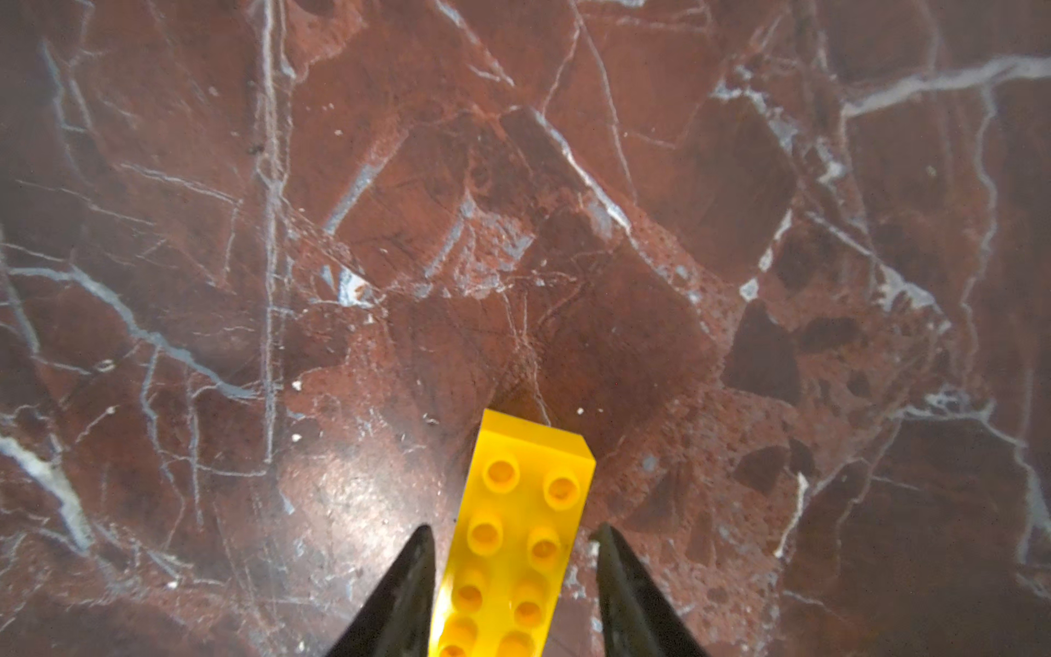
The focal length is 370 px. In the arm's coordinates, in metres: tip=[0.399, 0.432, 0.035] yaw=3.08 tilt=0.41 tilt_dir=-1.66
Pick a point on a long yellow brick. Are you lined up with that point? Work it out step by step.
Long yellow brick: pixel (523, 540)
Going straight down, the gripper lands at: (515, 538)
Error right in the picture ≈ 0.002 m
Error up in the picture ≈ -0.001 m
Picture right, in the arm's axes = (cos(yaw), sin(yaw)) = (cos(3.08), sin(3.08)) = (-0.998, 0.062)
Picture up, in the arm's axes = (-sin(yaw), cos(yaw)) = (-0.062, -0.998)
Move = error right * picture right + error up * picture up = 0.002 * (-0.998, 0.062) + (-0.001) * (-0.062, -0.998) = (-0.002, 0.001) m
Target = tip + move = (0.399, 0.432) + (-0.002, 0.001) = (0.397, 0.433) m
Distance to move = sqrt((-0.002)^2 + 0.001^2) = 0.002 m
Lined up (within 0.02 m)? 0.002 < 0.02, so yes
